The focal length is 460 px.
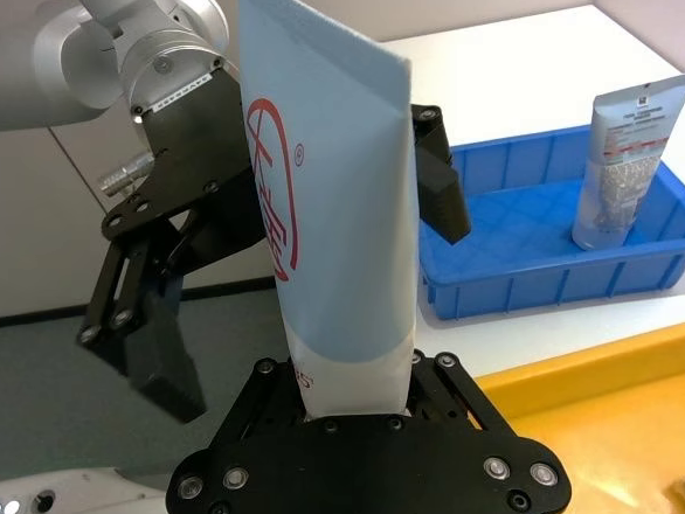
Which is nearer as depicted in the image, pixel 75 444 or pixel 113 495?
pixel 113 495

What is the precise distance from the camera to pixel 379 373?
0.117 meters

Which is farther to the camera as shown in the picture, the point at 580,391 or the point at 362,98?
the point at 580,391

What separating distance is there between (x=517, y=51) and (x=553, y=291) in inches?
19.24

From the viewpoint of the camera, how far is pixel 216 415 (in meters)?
1.126

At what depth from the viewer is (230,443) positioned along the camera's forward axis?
117 mm

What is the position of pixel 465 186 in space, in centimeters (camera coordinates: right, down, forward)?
(14.0, -8.0, 52.1)

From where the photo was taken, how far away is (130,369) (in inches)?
3.85

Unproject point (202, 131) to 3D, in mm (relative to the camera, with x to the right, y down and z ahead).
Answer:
(-51, -46, 167)

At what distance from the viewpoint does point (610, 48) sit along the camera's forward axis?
0.689 meters

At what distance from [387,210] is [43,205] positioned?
119.4 centimetres

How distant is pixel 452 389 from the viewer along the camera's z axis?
0.144 metres

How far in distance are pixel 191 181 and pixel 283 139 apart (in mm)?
61

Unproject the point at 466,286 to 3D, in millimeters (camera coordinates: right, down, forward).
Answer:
(106, 25, 394)

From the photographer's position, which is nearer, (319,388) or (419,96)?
(319,388)

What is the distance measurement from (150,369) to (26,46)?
0.312 metres

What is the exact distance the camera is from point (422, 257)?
15.74 inches

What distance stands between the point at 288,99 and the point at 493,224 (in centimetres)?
44.6

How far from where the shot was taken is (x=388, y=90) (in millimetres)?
72

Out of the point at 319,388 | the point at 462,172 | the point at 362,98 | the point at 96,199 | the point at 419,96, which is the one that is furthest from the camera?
the point at 96,199

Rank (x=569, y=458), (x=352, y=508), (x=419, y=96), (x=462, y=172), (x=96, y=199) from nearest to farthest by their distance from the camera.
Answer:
(x=352, y=508), (x=569, y=458), (x=462, y=172), (x=419, y=96), (x=96, y=199)

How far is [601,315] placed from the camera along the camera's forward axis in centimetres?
41.4

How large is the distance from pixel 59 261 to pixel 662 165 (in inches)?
51.22
